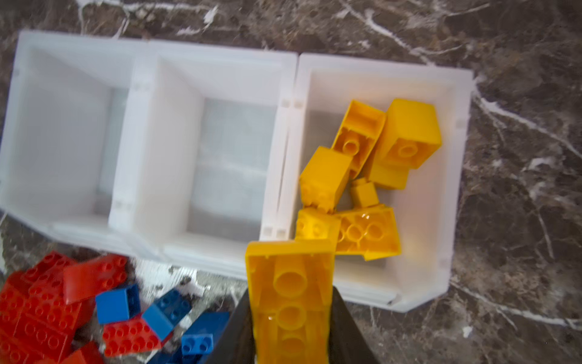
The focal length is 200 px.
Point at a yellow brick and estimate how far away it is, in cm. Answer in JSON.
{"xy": [326, 172], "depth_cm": 16.6}
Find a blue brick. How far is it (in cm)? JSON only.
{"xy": [201, 336], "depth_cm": 19.2}
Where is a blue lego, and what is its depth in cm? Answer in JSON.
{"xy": [118, 302], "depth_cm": 22.5}
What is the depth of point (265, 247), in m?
0.074
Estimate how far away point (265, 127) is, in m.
0.228
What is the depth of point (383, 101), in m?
0.169
